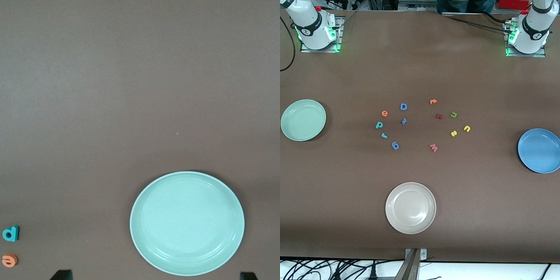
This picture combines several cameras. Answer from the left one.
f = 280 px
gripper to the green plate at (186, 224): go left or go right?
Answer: Right, judging by the image.
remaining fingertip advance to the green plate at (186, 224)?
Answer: Around 341 mm forward.
